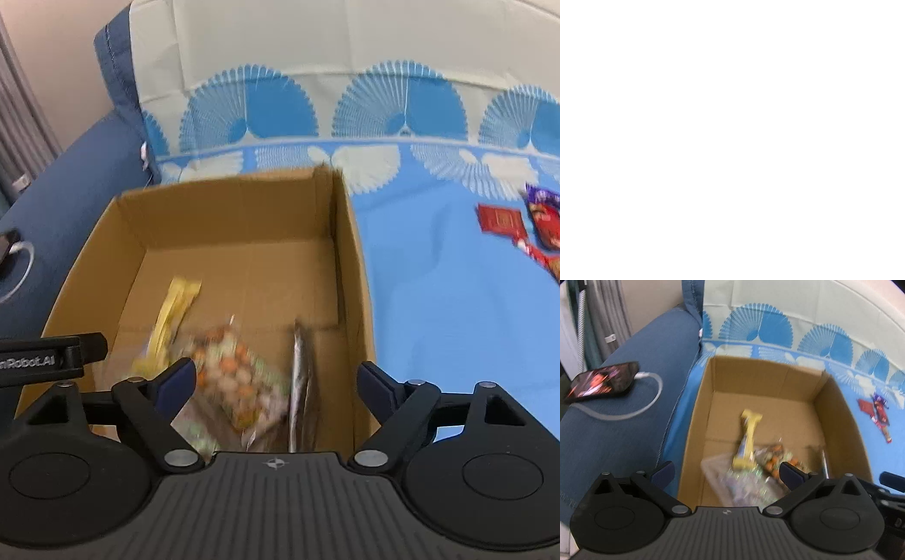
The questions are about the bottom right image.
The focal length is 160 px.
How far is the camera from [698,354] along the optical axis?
498 mm

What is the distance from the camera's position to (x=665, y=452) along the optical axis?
0.305 metres

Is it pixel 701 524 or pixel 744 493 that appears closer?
pixel 701 524

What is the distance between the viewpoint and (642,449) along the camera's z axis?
21.8cm

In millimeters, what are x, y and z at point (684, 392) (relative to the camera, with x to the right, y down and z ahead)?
(-115, -84, 405)

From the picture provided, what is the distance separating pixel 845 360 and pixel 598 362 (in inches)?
42.59

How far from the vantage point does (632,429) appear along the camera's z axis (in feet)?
0.665

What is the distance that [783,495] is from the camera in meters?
0.244

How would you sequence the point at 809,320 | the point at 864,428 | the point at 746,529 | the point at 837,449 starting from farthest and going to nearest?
the point at 809,320 → the point at 864,428 → the point at 837,449 → the point at 746,529

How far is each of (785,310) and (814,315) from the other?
0.366 ft

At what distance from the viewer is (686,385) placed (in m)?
0.418

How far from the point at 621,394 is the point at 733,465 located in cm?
21.1

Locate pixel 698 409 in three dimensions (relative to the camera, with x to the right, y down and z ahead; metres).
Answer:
(-0.045, -0.022, 0.243)

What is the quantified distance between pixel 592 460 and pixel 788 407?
0.397 meters

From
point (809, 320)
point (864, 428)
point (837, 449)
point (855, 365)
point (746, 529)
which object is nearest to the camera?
point (746, 529)

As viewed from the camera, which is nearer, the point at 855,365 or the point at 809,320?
the point at 809,320

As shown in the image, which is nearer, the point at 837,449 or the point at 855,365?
the point at 837,449

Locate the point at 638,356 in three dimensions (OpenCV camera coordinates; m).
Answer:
(-0.182, -0.137, 0.268)

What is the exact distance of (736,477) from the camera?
0.818 feet

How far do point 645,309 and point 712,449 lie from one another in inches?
32.49

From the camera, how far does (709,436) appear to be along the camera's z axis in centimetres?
31.0

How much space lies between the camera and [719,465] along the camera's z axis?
25.8cm

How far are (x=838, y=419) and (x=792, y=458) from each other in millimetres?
130
